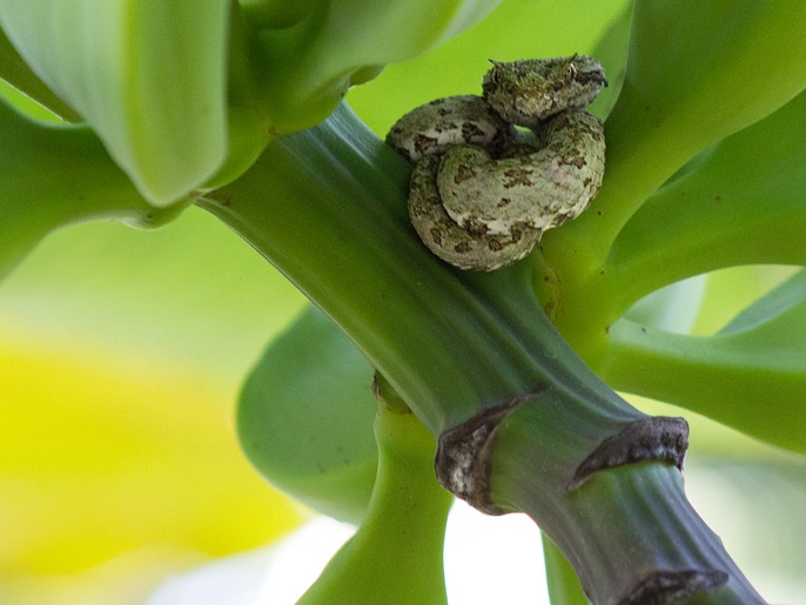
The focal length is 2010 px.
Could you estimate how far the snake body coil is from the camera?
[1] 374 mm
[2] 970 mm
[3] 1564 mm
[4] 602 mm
1
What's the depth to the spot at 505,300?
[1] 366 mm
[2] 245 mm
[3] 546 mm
1
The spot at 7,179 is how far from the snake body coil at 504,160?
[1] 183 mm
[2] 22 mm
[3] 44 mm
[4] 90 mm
4
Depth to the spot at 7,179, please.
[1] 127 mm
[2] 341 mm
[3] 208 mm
2
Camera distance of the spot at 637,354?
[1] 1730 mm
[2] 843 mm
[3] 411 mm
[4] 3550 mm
3
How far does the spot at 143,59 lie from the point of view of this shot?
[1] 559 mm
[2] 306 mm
2
